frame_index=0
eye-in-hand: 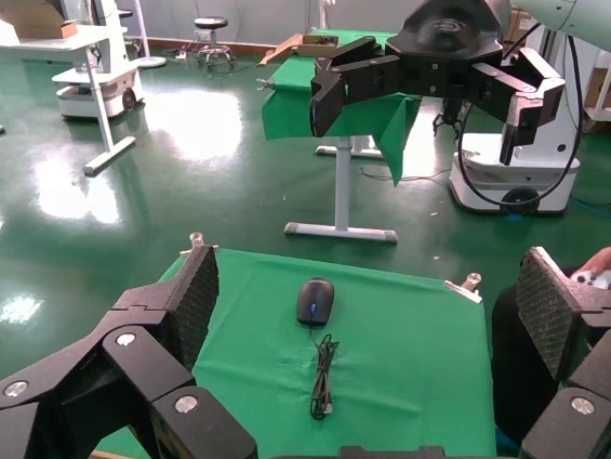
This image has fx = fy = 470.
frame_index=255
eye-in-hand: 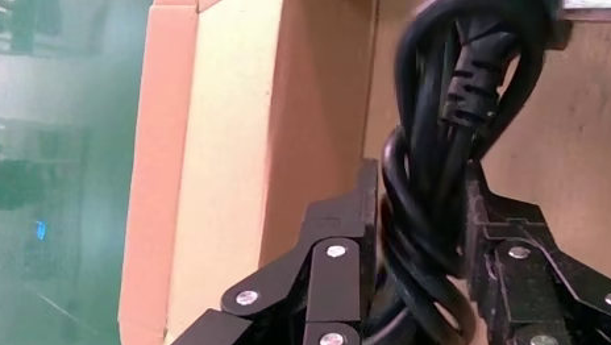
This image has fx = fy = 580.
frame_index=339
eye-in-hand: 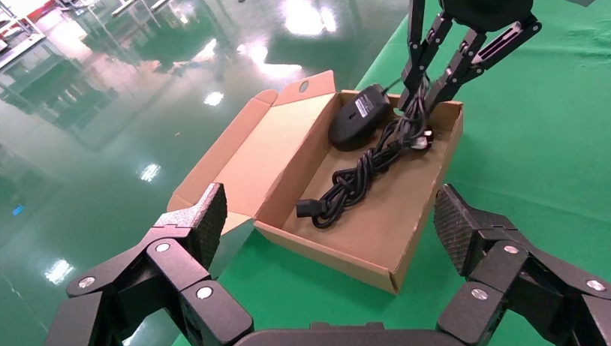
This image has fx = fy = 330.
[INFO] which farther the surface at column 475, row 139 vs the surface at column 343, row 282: surface at column 475, row 139
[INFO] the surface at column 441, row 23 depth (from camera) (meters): 0.31
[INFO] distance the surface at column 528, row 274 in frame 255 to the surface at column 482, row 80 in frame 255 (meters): 0.05
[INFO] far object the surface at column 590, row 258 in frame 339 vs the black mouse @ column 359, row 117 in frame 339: black mouse @ column 359, row 117 in frame 339
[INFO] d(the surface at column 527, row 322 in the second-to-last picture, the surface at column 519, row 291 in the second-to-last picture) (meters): 0.01
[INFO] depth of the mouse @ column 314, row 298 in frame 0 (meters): 0.81
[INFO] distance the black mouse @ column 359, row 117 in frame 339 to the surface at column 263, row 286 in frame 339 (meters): 0.25
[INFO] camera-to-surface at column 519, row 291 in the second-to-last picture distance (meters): 0.10
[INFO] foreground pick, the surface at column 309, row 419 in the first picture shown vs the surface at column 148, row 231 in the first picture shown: surface at column 309, row 419 in the first picture shown
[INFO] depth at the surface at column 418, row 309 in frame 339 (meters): 0.32
